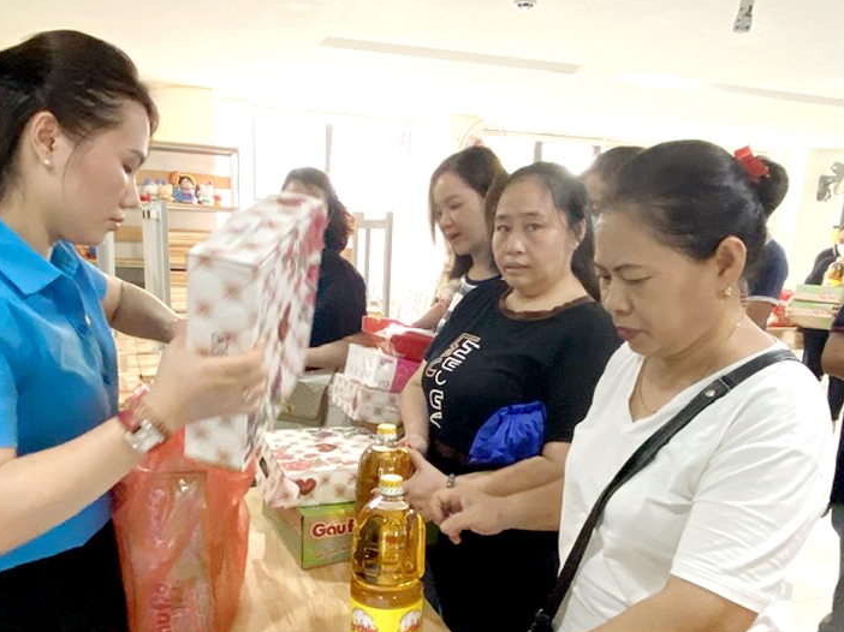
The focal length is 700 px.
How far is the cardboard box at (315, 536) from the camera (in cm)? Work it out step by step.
Edges: (265, 514), (355, 514)
Physical size ≈ 15.7 cm
Size in the image = 355 − 265 = 90 px
Depth = focal length × physical size ÷ size in the image = 700 × 15.7 ÷ 90 = 122.1 cm
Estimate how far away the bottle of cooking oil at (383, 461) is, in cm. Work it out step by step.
Edges: (401, 428), (354, 509)
Physical size ≈ 15.6 cm
Size in the image = √((401 − 354)² + (509 − 428)²) = 94 px
Depth = focal length × physical size ÷ size in the image = 700 × 15.6 ÷ 94 = 116.2 cm
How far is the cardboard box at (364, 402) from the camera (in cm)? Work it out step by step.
Edges: (328, 391), (399, 416)
Physical size ≈ 17.9 cm
Size in the image = √((399 − 328)² + (416 − 391)²) = 75 px
Depth = focal length × physical size ÷ size in the image = 700 × 17.9 ÷ 75 = 167.1 cm
